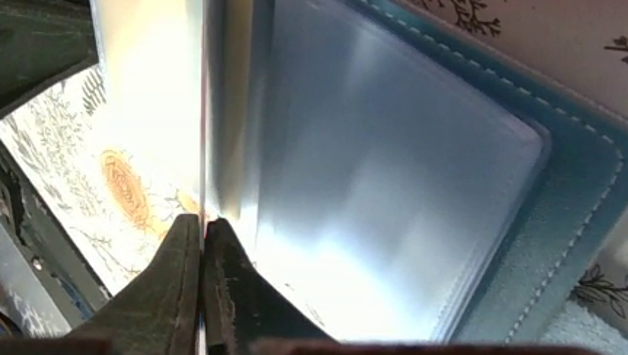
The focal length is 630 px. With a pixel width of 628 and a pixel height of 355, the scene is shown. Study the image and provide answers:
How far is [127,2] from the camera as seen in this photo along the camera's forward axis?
16.6 cm

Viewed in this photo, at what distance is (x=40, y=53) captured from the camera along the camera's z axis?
18.6 centimetres

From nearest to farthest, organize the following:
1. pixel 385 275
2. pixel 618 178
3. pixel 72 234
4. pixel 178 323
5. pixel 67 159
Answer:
pixel 178 323 → pixel 618 178 → pixel 385 275 → pixel 67 159 → pixel 72 234

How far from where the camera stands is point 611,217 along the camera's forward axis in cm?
11.7

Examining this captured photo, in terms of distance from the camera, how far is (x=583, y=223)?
122mm

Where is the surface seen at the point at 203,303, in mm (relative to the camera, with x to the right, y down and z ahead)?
(-17, 19, 93)

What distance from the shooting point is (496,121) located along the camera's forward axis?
122 millimetres

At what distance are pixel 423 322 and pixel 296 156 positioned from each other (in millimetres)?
51

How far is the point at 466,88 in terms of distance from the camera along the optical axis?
0.404 ft

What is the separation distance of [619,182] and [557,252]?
0.021 m

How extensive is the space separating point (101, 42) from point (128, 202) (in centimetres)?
11.1

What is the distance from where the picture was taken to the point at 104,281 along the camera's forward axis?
0.361 meters

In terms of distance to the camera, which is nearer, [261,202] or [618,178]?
[618,178]

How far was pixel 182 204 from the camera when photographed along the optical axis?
0.239 m

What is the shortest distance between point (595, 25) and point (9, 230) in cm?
46.9

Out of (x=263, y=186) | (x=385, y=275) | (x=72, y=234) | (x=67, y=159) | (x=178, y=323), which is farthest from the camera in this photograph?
(x=72, y=234)

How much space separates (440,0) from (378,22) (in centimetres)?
1.5

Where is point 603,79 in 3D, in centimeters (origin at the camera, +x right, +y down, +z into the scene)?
(4.5, -1.6, 10.8)

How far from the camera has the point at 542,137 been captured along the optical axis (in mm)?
118

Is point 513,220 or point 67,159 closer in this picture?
point 513,220

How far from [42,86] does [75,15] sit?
1.07 inches

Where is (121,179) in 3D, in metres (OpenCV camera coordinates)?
(-0.086, 0.001, 0.271)

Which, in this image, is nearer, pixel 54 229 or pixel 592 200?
pixel 592 200
